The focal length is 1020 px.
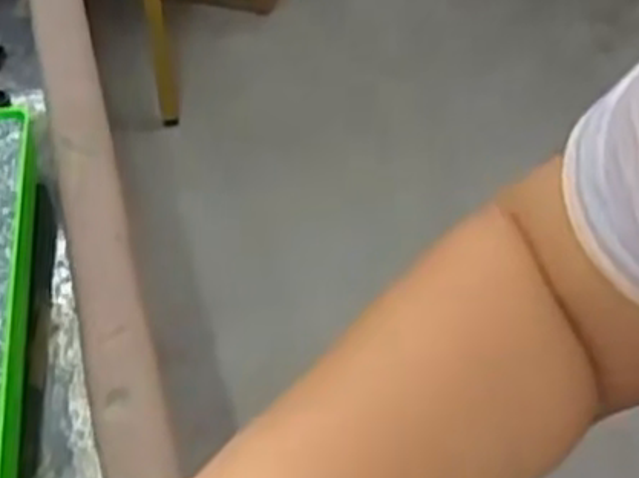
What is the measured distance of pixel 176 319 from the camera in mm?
1461

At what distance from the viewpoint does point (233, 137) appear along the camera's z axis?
1.654 meters

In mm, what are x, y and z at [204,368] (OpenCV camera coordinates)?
(-164, 181, 1445)

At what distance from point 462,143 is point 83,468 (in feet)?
4.405

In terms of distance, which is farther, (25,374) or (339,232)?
(339,232)

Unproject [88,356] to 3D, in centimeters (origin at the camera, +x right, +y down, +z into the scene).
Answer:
(-9.8, 5.0, 42.9)

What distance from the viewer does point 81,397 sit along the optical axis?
41.8 cm

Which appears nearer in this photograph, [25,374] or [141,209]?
[25,374]

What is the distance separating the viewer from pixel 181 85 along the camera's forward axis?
5.714 feet

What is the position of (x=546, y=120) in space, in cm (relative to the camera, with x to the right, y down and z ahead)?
(36.2, -19.5, 169.5)

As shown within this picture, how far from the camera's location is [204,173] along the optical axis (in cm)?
158.6

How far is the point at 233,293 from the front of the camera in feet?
4.959

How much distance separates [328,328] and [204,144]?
371 mm

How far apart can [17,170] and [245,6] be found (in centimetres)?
151.6

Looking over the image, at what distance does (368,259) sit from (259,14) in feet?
1.971

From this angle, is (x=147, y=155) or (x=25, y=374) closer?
(x=25, y=374)

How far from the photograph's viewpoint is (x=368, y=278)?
155.6 centimetres

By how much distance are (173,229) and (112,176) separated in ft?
3.461

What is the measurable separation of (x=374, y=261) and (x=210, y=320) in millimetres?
271

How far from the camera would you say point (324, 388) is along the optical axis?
1.070 feet

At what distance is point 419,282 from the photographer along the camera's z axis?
0.371 metres
